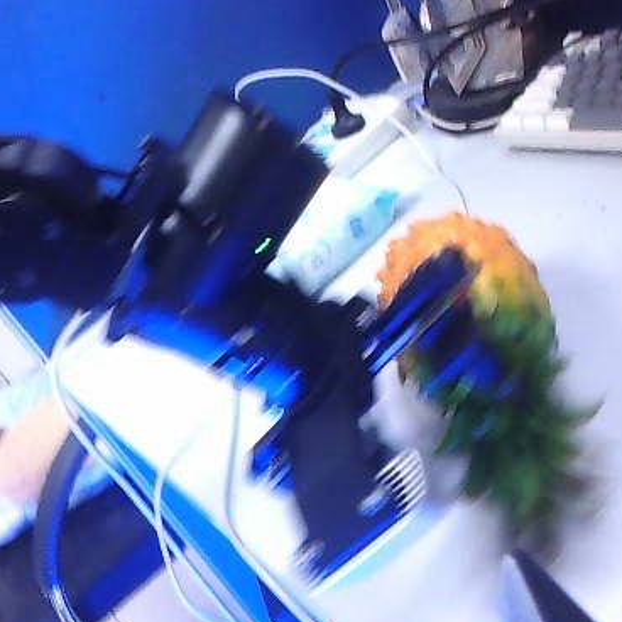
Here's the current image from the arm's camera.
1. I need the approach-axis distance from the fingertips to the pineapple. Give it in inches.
9.0
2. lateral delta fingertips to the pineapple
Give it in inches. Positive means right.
4.8
